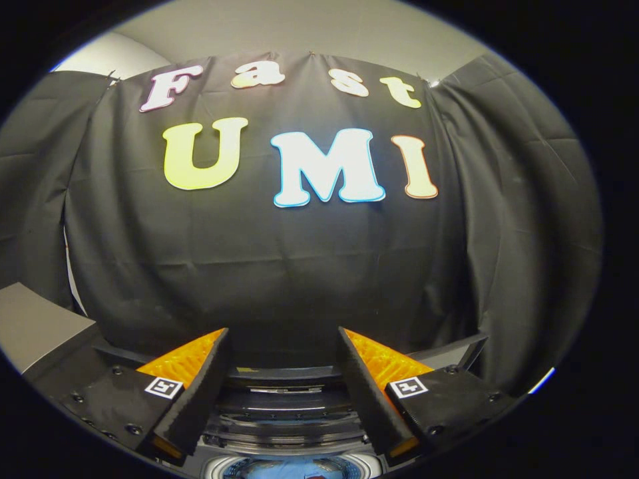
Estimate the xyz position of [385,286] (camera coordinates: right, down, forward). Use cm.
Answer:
(23.7, 18.6, 73.5)

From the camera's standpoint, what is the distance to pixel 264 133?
2.196ft

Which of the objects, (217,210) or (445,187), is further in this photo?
(445,187)

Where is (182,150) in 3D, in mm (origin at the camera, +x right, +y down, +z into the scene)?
(-488, -392, 623)

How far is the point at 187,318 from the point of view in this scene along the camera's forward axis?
25.26 inches

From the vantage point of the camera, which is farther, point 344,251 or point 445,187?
point 445,187

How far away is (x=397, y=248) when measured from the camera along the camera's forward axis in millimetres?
736

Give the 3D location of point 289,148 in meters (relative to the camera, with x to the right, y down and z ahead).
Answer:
(-0.090, -0.352, 0.671)

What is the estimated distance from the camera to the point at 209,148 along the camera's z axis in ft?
2.117

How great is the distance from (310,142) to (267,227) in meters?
0.366

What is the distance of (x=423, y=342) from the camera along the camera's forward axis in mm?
827

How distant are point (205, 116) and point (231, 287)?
2.491 feet

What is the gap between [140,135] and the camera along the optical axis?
0.554m

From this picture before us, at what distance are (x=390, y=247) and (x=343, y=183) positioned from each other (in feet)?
0.963

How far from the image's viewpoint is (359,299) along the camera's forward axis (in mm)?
720

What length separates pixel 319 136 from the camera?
68.7 cm

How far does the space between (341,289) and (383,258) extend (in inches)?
7.40

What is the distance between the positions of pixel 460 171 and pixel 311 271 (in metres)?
0.776

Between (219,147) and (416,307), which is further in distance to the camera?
(416,307)

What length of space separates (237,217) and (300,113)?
501mm

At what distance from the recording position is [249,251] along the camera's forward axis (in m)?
0.666
